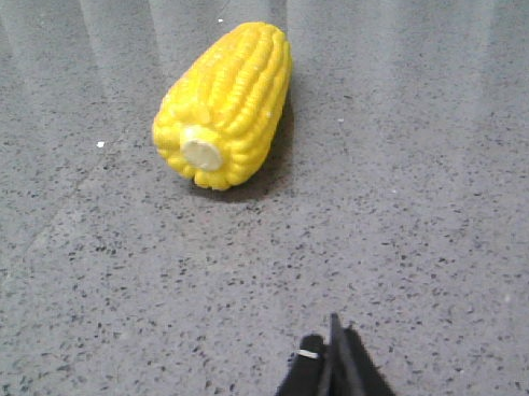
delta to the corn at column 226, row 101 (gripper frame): 4.5 centimetres to the left / 4.2 centimetres up / 13.1 centimetres forward
